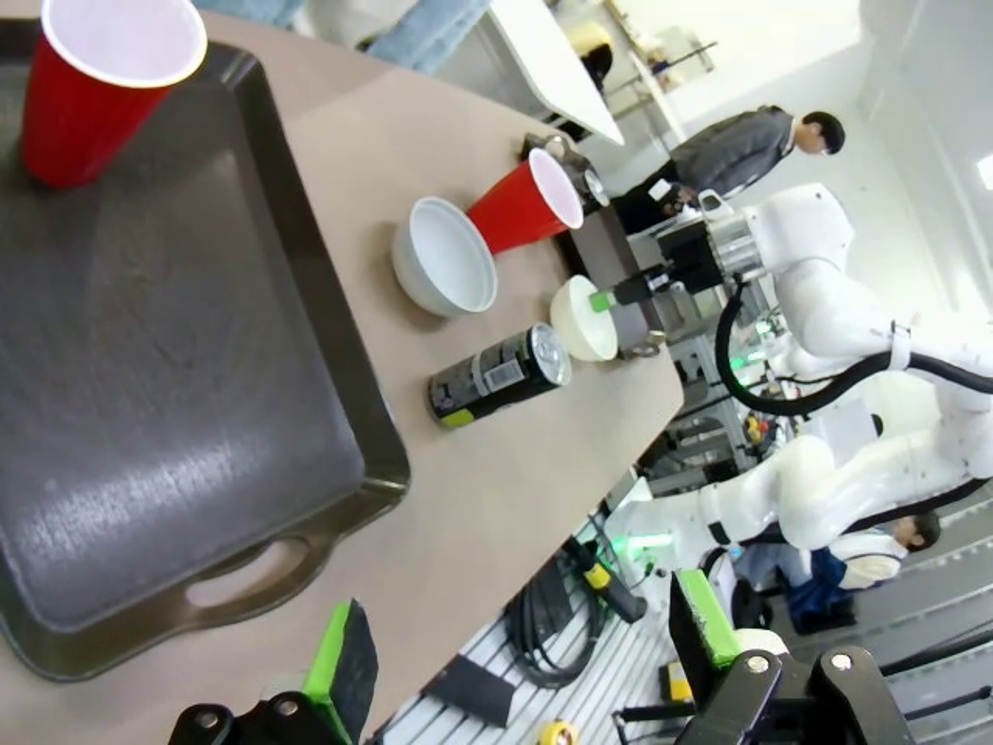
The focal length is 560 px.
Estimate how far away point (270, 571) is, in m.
0.31
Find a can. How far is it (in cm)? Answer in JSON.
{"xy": [525, 365], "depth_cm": 41.1}
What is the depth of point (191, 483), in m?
0.29
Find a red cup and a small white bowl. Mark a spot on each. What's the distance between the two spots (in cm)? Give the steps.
Red cup: pixel (532, 205), depth: about 54.8 cm
Small white bowl: pixel (442, 259), depth: about 53.8 cm
Offset in the image plane: about 10.7 cm
Depth offset = 54.8 - 53.8 = 1.0 cm
Distance = sqrt(offset in the image plane^2 + depth offset^2) = sqrt(10.7^2 + 1.0^2) = 10.7 cm
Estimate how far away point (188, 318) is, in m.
0.32
